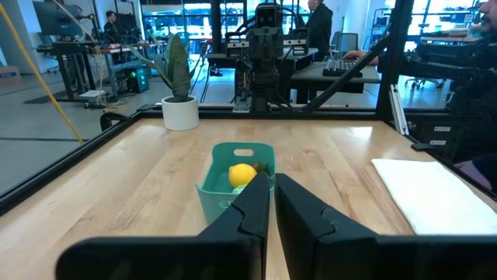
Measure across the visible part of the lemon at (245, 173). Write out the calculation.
Actual span ≈ 4.3 cm
Edges: (229, 177), (256, 171)
Apparent span = √((256 − 229)² + (177 − 171)²) = 28 px
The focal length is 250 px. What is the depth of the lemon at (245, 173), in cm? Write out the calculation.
Depth = focal length × actual span ÷ apparent span = 250 × 4.3 ÷ 28 = 38.4 cm
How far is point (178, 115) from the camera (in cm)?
64.9
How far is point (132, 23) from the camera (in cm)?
401.5
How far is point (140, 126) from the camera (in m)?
0.690
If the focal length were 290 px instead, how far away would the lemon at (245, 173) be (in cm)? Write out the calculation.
Depth = focal length × actual span ÷ apparent span = 290 × 4.3 ÷ 28 = 44.5 cm
